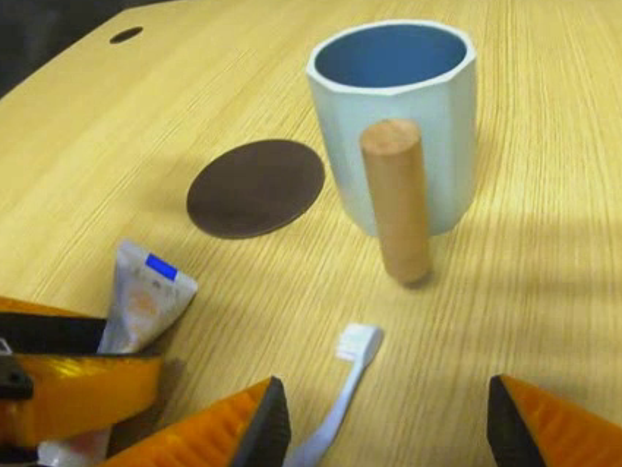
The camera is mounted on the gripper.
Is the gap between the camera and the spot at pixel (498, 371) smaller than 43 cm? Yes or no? Yes
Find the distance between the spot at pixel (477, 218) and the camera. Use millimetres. 227 mm, roughly.
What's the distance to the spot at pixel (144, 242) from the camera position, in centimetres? 27.5 cm or so.
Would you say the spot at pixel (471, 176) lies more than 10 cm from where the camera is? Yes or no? Yes
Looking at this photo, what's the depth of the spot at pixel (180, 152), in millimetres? Its depth is about 325 mm.
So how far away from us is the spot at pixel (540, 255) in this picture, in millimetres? 202 mm from the camera.
